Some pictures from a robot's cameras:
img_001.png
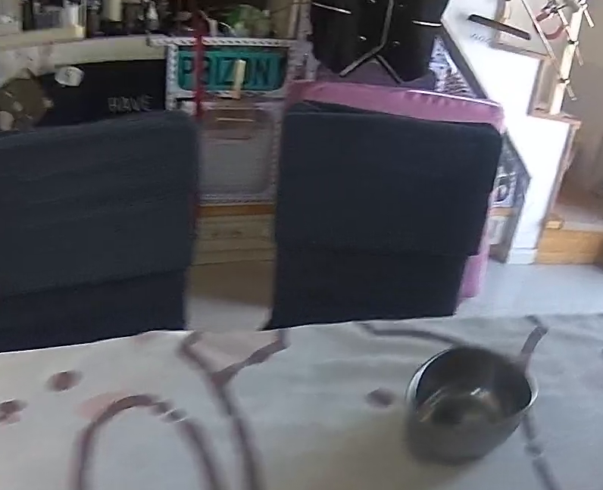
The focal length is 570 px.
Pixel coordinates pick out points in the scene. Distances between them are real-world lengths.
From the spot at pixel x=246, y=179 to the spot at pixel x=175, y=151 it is 1.24 meters.
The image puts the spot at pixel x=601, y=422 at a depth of 0.43 meters.
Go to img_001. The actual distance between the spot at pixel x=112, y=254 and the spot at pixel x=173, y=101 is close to 1.09 meters.
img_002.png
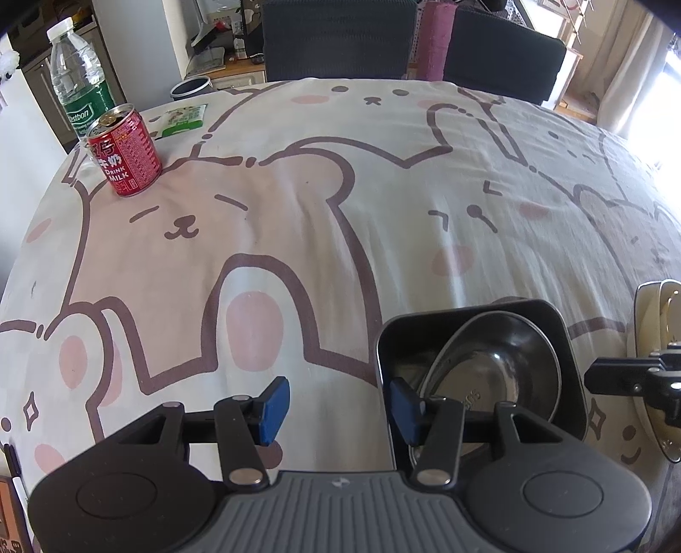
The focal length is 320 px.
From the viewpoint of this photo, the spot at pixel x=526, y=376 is 0.18 meters away.
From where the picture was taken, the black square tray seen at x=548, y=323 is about 0.18 meters away.
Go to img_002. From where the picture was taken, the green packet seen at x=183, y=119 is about 0.34 meters away.
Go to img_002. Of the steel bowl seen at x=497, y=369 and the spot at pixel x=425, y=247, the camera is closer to the steel bowl seen at x=497, y=369.
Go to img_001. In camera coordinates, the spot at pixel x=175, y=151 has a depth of 0.81 meters.
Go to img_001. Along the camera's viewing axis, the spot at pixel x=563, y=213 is 2.50 meters out.
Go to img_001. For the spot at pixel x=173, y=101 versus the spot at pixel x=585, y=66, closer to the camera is the spot at pixel x=173, y=101.
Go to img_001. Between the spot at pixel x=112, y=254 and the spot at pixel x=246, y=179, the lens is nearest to the spot at pixel x=112, y=254.
